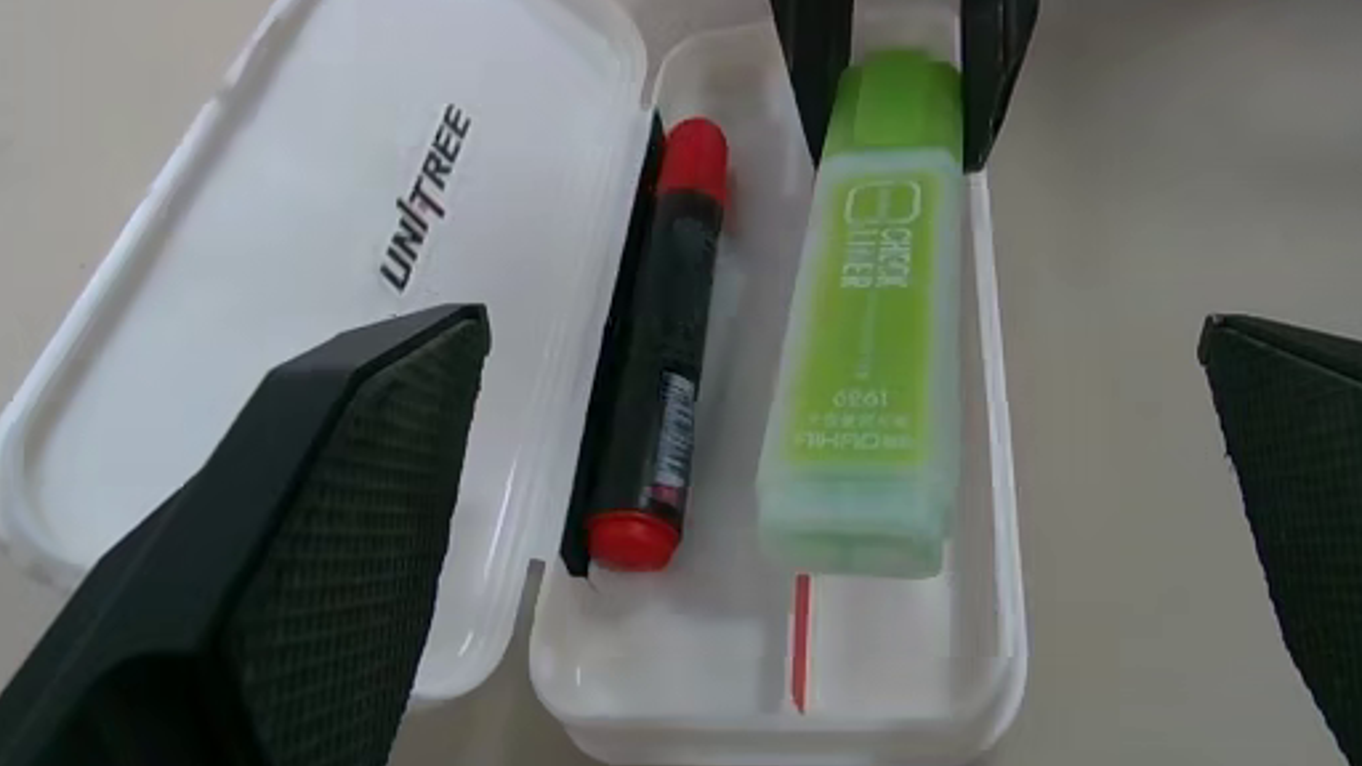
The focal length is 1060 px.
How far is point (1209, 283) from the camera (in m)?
0.23
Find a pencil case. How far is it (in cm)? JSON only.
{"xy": [461, 168], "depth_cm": 22.5}
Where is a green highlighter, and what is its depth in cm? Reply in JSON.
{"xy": [865, 323], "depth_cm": 17.1}
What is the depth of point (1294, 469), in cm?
8.6
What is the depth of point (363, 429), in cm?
7.3
